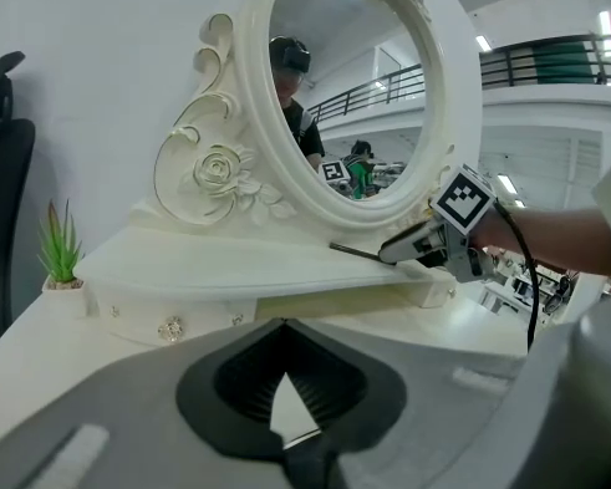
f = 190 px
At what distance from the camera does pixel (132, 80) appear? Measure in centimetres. 16.7 centimetres.
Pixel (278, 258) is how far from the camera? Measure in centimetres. 25.1 centimetres.
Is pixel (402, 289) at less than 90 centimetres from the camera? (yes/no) Yes.
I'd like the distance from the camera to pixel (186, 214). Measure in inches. 8.8 inches.
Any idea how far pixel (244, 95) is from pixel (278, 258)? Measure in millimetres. 225 millimetres.
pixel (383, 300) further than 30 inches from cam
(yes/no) No.
